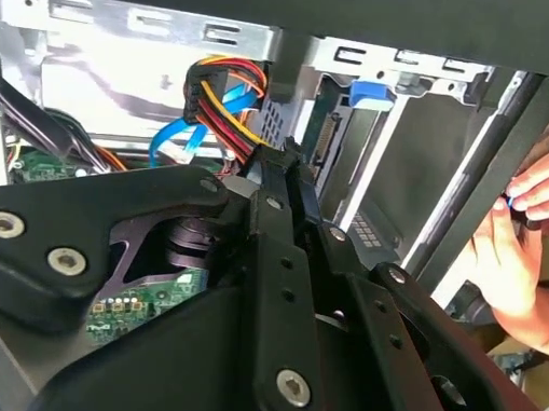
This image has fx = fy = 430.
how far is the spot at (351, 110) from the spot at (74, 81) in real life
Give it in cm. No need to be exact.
21 centimeters
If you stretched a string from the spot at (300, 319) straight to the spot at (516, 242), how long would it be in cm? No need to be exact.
48 centimeters
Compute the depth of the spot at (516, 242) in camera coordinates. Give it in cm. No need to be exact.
48 centimeters
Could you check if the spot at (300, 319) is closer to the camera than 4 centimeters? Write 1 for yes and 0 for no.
0
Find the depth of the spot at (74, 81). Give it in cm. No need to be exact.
29 centimeters
